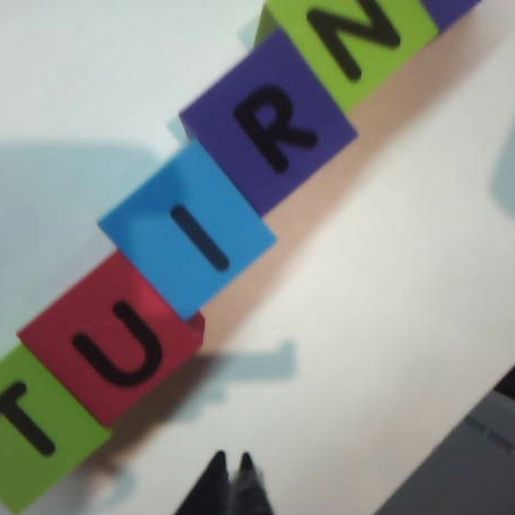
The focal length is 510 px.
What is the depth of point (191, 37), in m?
0.234
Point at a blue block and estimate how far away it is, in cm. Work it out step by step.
Location: (188, 229)
Edge pixels: (147, 182), (230, 279)
Apparent span = sqrt((230 - 147)^2 + (279 - 182)^2) = 128 px
Real span ≈ 4.9 cm
Distance = focal length * real span / apparent span = 510 * 4.9 / 128 = 19.5 cm
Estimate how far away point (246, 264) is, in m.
0.202
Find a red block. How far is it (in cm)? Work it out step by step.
Location: (111, 340)
Edge pixels: (61, 382), (159, 295)
Apparent span = sqrt((159 - 61)^2 + (382 - 295)^2) = 131 px
Real span ≈ 5.0 cm
Distance = focal length * real span / apparent span = 510 * 5.0 / 131 = 19.5 cm
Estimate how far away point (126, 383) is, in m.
0.201
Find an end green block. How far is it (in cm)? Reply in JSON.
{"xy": [17, 429], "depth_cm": 19.8}
